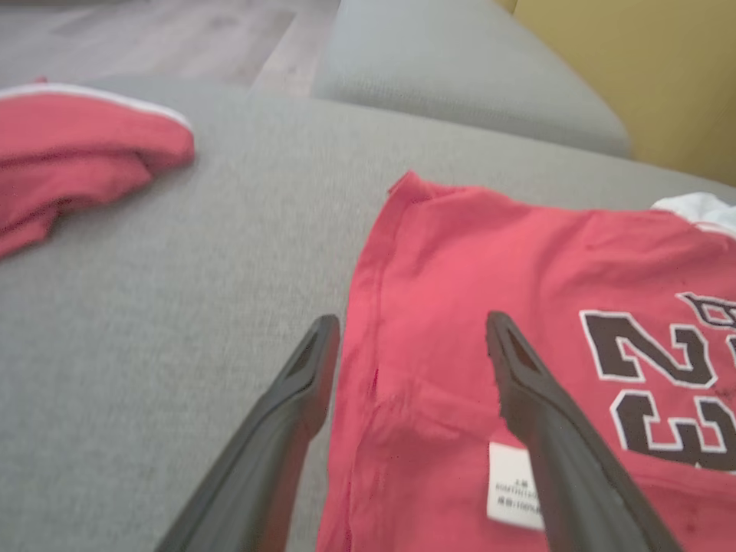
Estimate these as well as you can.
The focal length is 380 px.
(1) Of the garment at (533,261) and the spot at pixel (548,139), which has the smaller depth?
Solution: That's the garment at (533,261).
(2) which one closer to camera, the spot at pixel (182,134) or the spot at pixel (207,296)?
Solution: The spot at pixel (207,296), I think.
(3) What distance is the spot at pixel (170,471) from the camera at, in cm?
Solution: Maybe 14.4 cm.
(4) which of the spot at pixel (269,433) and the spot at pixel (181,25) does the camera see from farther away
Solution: My answer is the spot at pixel (181,25).
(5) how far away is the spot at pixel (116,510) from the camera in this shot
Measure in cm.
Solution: Roughly 13.5 cm.
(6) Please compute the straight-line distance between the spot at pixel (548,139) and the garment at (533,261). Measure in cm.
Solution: I get 46.8 cm.
